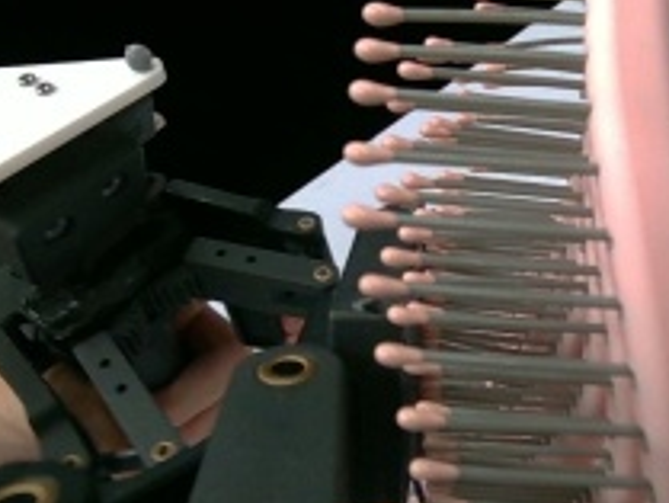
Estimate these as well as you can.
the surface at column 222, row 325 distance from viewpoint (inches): 9.9
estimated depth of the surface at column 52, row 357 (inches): 8.6
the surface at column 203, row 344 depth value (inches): 9.8
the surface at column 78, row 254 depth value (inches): 8.8
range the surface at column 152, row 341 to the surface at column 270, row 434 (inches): 7.0
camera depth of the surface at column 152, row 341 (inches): 9.3
